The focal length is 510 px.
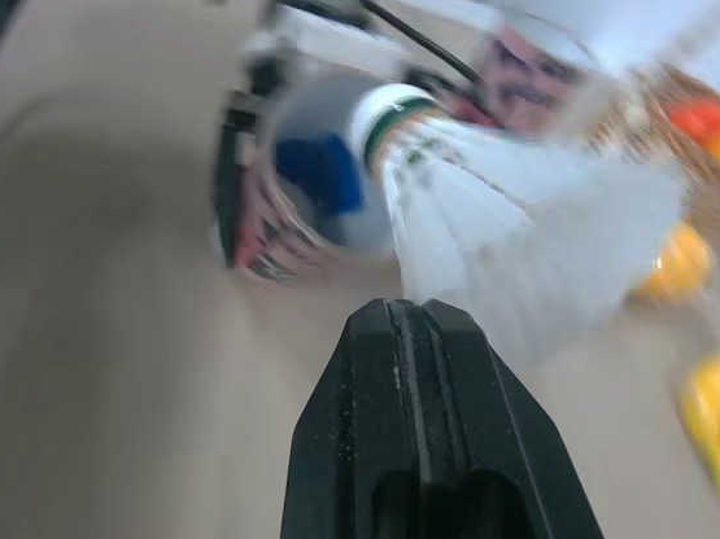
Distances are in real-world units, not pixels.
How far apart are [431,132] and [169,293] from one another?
7.42 inches

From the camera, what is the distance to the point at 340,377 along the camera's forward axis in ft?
0.232

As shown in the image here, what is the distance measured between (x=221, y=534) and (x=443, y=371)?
178mm

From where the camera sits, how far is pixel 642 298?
410 mm

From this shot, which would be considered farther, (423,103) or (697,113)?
(697,113)

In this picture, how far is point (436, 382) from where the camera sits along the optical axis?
0.067 meters

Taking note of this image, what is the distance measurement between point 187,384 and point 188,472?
0.136ft

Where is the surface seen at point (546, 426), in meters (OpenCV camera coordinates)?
(0.024, 0.020, 0.064)

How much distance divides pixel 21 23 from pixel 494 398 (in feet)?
1.463

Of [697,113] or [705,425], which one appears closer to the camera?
[705,425]

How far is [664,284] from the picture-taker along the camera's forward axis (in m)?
0.387

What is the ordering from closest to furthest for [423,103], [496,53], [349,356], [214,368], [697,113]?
[349,356] → [423,103] → [214,368] → [496,53] → [697,113]

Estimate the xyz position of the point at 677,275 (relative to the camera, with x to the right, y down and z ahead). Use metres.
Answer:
(0.243, 0.004, 0.386)

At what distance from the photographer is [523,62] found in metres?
0.307

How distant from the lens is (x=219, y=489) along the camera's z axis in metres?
0.215

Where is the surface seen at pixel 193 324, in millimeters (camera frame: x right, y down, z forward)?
(-85, 28, 261)

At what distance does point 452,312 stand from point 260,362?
0.638ft

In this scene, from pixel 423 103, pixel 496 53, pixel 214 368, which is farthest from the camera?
pixel 496 53

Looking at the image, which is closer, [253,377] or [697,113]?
[253,377]

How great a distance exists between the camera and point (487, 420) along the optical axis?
62mm

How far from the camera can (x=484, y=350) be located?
0.072m

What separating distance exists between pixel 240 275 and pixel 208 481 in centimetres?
11.5

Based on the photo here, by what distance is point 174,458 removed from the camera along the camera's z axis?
0.216 metres
